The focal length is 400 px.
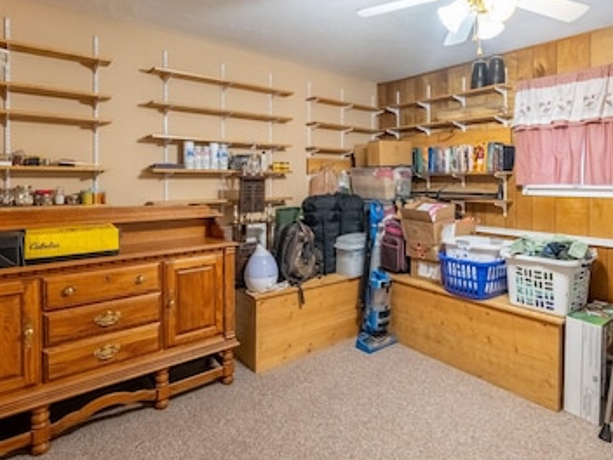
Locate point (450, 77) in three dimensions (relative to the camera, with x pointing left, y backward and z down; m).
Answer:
(-1.49, -3.77, -1.56)

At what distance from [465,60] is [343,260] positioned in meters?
2.24

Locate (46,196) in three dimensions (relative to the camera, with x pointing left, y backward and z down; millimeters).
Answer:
(1632, -3018, -256)

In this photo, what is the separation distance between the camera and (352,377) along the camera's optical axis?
9.66ft

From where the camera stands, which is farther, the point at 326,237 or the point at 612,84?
the point at 326,237

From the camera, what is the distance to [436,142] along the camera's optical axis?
3838mm

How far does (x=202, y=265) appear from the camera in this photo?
2.89m

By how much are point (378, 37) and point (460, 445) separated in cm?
283

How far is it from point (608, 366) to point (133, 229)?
3.32 meters

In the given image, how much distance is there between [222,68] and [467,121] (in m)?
2.31

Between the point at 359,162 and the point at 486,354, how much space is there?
2.50 meters

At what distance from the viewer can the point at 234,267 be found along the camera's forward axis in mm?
3103

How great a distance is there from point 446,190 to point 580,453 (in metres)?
2.42

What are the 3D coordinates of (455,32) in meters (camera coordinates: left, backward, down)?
(-0.78, -1.88, -1.02)

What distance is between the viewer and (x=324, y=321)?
3.43 meters

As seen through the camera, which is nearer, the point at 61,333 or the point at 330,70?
the point at 61,333

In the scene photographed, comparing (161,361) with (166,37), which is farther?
(166,37)

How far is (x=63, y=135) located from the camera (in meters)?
3.15

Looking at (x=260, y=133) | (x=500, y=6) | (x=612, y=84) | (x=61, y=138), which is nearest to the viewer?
(x=500, y=6)

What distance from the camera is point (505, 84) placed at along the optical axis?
10.5ft

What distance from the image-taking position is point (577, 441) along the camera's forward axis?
2056mm

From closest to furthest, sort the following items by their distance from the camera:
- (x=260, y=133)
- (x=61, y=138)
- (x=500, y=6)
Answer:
(x=500, y=6), (x=61, y=138), (x=260, y=133)

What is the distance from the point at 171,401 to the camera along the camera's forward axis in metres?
2.86
